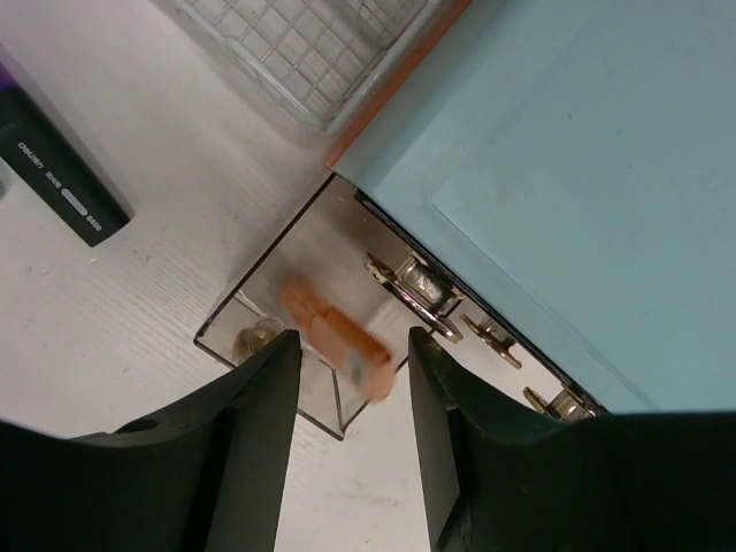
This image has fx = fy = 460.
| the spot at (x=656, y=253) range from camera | 115 mm |
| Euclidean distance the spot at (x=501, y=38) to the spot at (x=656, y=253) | 67 mm |
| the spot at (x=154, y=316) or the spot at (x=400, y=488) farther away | The spot at (x=400, y=488) |
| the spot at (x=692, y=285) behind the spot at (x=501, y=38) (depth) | 26 mm |
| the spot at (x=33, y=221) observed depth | 224 mm |
